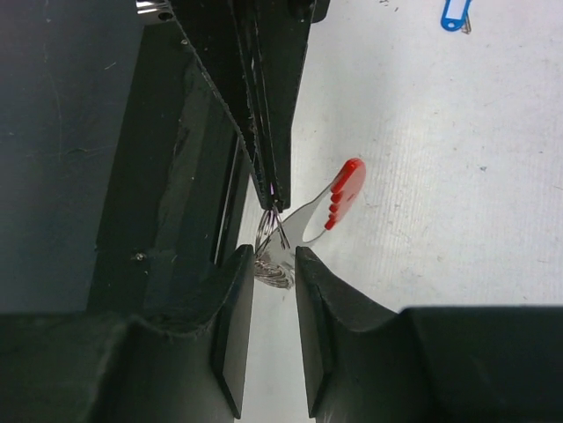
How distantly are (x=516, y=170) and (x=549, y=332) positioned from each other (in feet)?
1.135

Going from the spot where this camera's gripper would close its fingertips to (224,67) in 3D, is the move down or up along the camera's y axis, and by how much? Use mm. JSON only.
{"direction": "up", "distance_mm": 62}

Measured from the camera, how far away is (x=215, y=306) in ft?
0.271

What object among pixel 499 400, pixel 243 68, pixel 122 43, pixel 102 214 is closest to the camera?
pixel 499 400

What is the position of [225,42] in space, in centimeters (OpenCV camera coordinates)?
(-1.6, -4.8, 9.9)

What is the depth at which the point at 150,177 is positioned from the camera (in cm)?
37.6

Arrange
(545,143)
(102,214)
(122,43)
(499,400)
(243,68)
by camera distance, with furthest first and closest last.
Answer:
(122,43) → (102,214) → (545,143) → (243,68) → (499,400)

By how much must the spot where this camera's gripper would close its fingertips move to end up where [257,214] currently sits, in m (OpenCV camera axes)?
(-0.020, -0.014, 0.202)

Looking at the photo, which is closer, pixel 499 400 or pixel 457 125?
pixel 499 400

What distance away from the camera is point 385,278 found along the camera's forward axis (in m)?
0.322

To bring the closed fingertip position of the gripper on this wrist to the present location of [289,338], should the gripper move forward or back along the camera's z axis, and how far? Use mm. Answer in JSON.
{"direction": "forward", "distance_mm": 180}

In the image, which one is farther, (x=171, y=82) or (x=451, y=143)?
(x=171, y=82)

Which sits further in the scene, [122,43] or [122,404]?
[122,43]

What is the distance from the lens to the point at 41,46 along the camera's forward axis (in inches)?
16.77

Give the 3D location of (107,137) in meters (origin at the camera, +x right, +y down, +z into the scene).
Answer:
(-0.196, -0.084, 0.393)

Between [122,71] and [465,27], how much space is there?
374 mm

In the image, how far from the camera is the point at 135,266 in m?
0.366

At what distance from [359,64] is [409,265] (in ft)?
0.679

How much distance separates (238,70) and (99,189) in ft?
1.111

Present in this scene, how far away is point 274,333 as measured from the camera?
0.332m

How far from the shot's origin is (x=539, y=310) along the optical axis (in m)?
0.034

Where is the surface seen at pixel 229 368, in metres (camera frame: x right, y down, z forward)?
(-0.012, 0.039, 0.084)

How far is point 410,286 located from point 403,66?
217mm

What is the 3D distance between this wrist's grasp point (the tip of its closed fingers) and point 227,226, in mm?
213

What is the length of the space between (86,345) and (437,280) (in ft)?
1.082

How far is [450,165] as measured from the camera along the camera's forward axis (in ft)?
1.069

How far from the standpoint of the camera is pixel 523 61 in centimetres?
32.7
